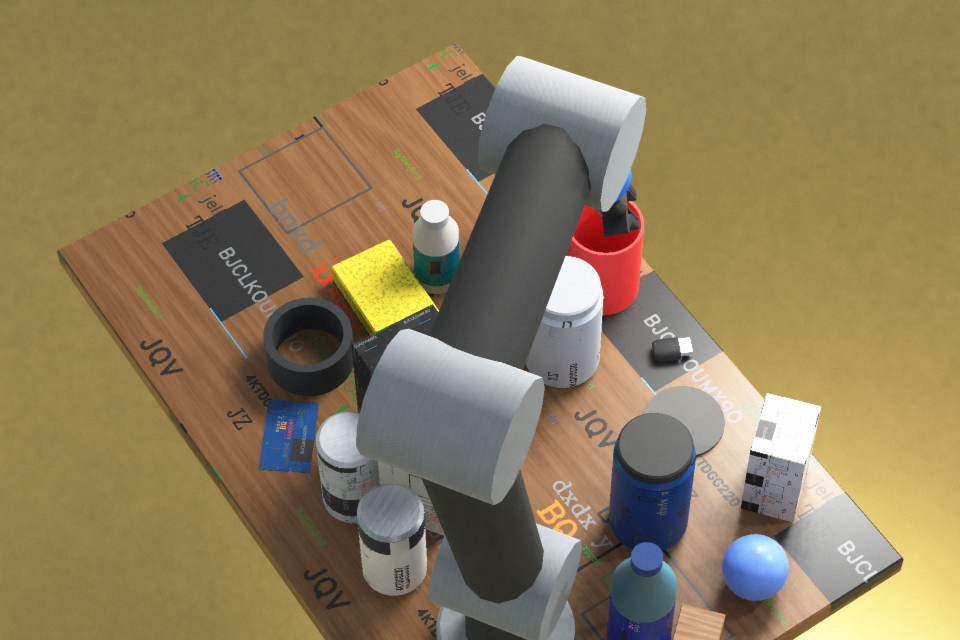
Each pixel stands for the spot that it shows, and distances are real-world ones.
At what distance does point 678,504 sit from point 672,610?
124 mm

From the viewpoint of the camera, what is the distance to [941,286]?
3.804 m

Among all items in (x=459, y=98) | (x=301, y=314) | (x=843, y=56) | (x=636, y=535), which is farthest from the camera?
(x=843, y=56)

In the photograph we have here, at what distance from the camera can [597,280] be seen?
253.3 centimetres

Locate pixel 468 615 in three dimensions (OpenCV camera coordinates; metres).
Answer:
(-0.011, 0.280, 2.332)

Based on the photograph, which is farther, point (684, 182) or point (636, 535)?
point (684, 182)

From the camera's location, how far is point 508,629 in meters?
2.315

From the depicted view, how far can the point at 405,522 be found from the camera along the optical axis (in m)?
2.402

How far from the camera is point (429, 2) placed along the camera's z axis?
4130 millimetres

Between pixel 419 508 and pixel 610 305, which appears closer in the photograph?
pixel 419 508

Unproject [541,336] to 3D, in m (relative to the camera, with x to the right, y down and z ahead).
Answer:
(0.064, 0.017, 2.552)

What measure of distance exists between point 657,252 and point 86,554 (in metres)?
0.997

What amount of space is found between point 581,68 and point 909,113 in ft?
1.766

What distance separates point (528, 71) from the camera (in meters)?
2.095

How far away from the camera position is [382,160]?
279.9cm

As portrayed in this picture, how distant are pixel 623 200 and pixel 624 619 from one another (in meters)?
0.415

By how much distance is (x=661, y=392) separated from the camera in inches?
103.15

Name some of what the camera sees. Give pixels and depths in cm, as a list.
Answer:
- plug [671,348]: 263.7 cm
